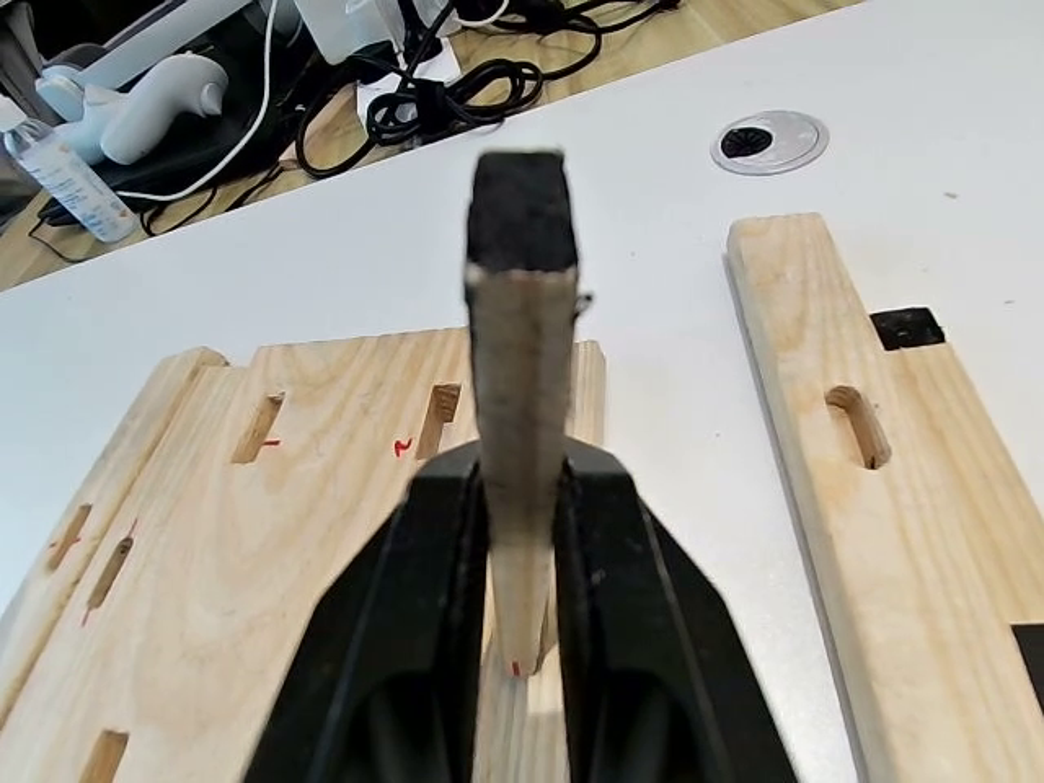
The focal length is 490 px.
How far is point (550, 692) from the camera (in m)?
0.136
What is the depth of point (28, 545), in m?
0.239
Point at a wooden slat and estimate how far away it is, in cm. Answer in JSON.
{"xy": [925, 542], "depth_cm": 13.5}
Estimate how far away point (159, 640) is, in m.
0.168
